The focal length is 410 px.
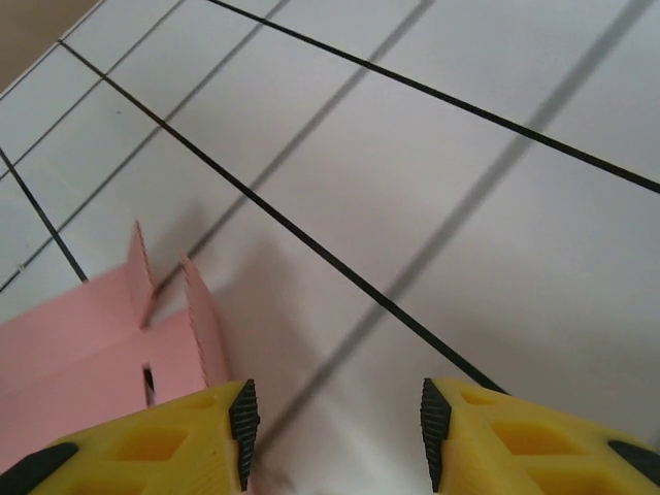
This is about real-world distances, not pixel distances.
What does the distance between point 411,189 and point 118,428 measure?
6.08 inches

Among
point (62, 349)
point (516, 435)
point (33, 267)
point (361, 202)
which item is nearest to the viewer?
point (516, 435)

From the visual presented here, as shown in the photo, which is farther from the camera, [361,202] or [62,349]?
[62,349]

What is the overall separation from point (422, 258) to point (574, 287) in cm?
5.8

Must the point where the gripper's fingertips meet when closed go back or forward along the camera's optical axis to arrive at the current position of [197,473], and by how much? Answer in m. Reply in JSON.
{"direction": "back", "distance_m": 0.031}

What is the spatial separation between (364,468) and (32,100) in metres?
0.39

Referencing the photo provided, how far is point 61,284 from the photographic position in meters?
0.24

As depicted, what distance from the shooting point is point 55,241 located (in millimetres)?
259

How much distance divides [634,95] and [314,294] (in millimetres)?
163

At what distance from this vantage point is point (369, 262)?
0.18 metres

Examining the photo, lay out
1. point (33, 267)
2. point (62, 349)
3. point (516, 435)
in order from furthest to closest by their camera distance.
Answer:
point (33, 267)
point (62, 349)
point (516, 435)

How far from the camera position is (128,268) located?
0.22 meters

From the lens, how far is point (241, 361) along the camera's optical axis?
183 millimetres

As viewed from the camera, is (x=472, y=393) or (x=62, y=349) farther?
(x=62, y=349)

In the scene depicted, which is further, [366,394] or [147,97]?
[147,97]

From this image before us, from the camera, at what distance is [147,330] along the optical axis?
206 millimetres

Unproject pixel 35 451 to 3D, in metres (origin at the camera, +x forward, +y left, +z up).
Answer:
(0.198, 0.144, -0.098)

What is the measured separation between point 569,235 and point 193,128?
22.0 cm

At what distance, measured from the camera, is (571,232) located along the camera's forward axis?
15.9 cm

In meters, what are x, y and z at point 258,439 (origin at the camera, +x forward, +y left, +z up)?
(0.166, 0.029, -0.077)

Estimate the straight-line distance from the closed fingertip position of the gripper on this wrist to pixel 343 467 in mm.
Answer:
75

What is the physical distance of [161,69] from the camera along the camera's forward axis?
299mm

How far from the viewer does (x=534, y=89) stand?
190 millimetres

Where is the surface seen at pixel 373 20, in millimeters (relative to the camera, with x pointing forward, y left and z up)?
(246, -27, 141)

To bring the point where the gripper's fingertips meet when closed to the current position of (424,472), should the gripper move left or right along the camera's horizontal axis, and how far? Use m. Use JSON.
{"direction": "right", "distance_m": 0.031}

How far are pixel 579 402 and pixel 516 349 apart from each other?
0.03 meters

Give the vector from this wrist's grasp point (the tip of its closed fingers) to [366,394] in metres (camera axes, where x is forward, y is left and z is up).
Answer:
(0.067, -0.012, -0.022)
